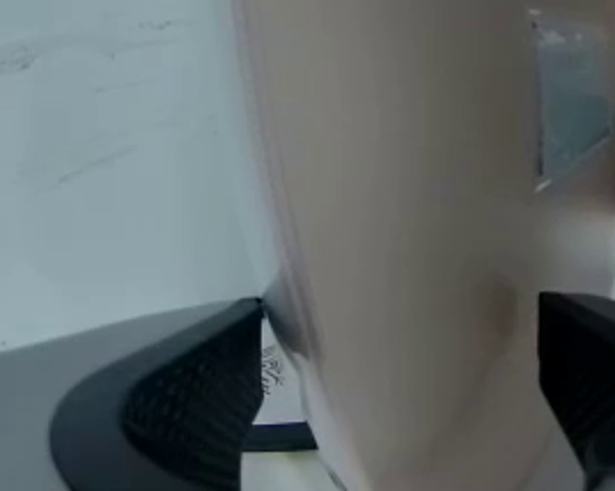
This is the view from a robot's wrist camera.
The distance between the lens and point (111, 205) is 319 mm.
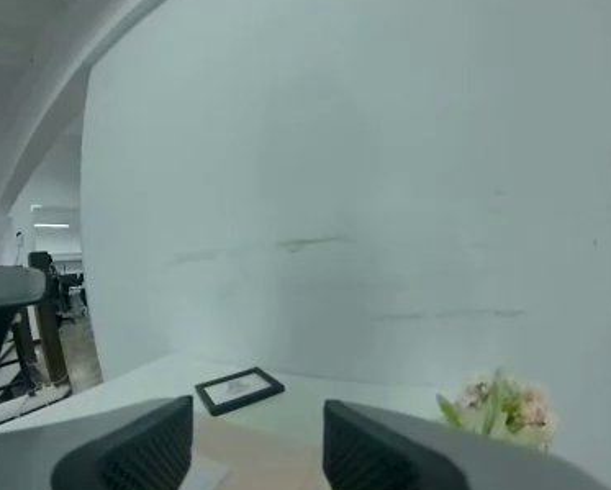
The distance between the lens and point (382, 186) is 458 mm.
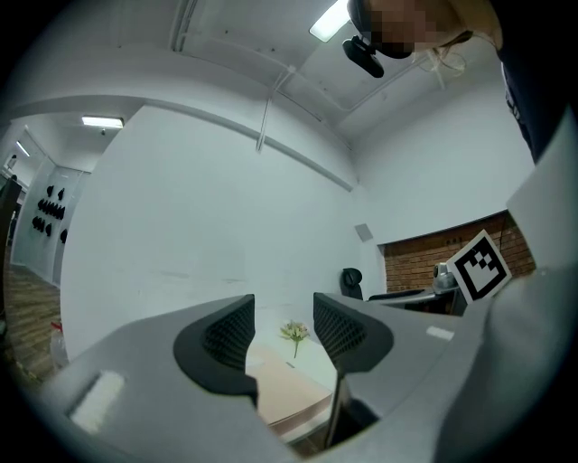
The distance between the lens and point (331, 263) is 1121 mm.
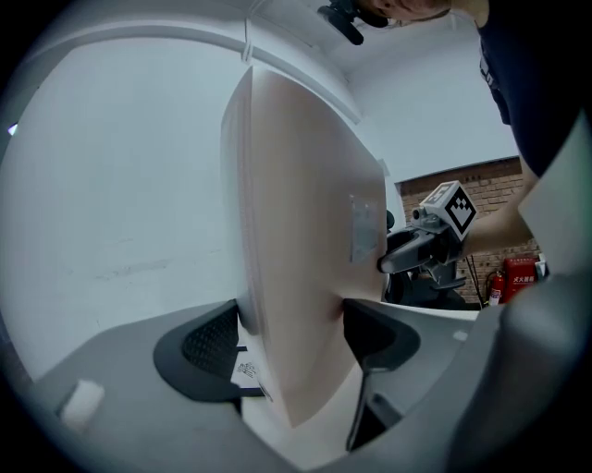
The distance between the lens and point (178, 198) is 285 mm.
